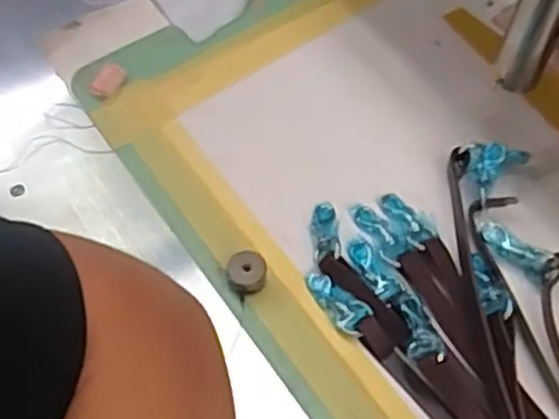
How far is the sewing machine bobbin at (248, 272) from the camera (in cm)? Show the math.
Endpoints: (242, 250), (242, 299)
True span ≈ 3.1 cm
Span in pixels = 299 - 250 = 49 px
Focal length ≈ 730 px
Distance = focal length * true span / span in pixels = 730 * 3.1 / 49 = 46.2 cm
